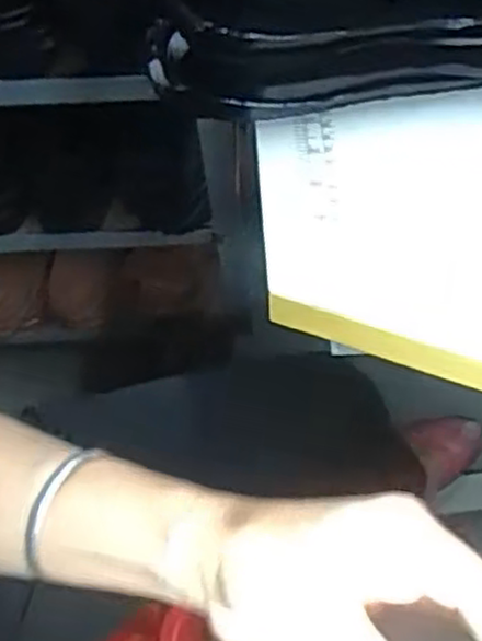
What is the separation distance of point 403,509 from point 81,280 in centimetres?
93.9

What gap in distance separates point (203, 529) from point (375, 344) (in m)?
0.196

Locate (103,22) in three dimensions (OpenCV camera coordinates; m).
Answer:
(-0.116, -0.254, 0.697)

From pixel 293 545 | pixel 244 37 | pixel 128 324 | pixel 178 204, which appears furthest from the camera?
pixel 128 324

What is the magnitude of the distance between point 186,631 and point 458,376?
66.2 centimetres

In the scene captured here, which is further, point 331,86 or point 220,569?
point 331,86

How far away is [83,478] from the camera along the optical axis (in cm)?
34.7

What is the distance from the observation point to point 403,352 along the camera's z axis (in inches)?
18.14

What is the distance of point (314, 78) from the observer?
46.6cm

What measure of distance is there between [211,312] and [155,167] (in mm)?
335

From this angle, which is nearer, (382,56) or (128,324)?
(382,56)

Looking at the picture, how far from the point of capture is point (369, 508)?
11.61 inches

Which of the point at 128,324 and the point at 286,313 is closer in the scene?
the point at 286,313

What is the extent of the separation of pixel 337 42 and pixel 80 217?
1.784ft

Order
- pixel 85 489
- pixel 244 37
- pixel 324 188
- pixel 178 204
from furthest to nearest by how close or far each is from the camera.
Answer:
pixel 178 204 → pixel 324 188 → pixel 244 37 → pixel 85 489

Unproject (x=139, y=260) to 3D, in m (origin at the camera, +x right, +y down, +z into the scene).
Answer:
(-0.143, -0.085, 1.163)

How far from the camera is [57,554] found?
0.345 metres

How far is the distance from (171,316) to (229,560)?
89.9cm

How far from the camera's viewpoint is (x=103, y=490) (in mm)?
340

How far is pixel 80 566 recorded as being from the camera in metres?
0.345

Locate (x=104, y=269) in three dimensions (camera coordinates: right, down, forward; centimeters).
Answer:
(-19.4, -7.3, 117.2)

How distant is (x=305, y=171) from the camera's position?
1.680 feet

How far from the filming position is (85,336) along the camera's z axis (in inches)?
47.01
